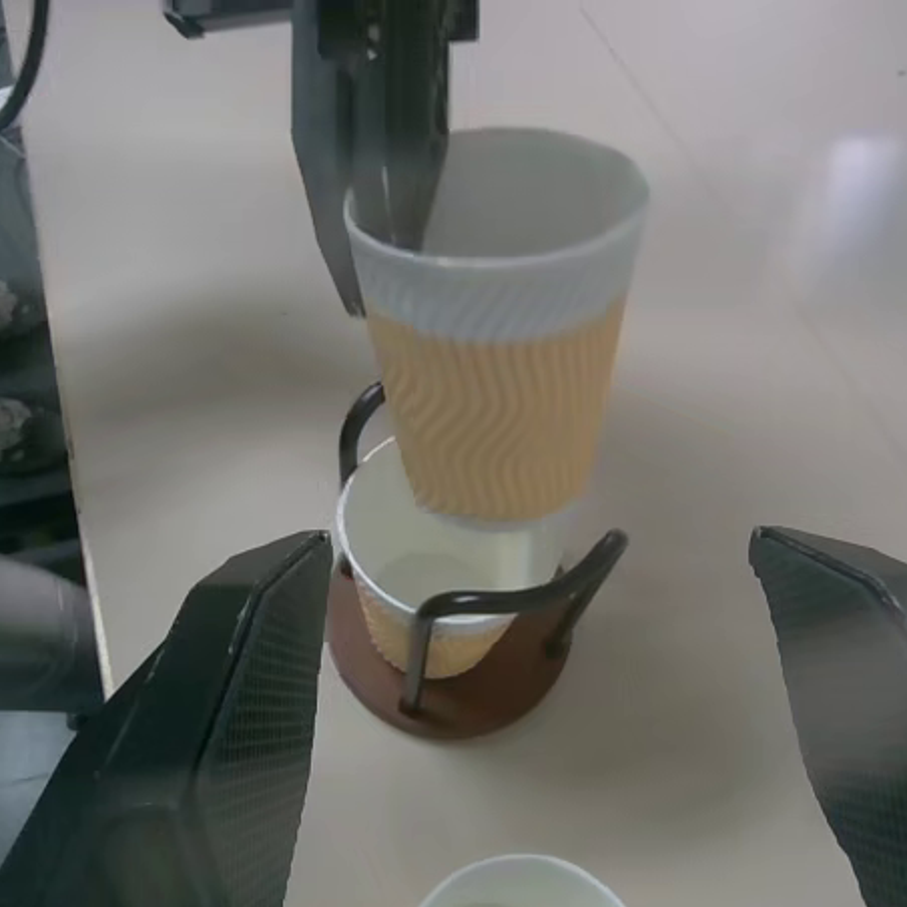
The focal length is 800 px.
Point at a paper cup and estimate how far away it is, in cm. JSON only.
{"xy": [492, 322], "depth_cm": 16.5}
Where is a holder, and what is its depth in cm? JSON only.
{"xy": [470, 703], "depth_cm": 30.7}
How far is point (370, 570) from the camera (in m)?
0.29
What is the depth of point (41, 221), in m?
0.42
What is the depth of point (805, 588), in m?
0.09
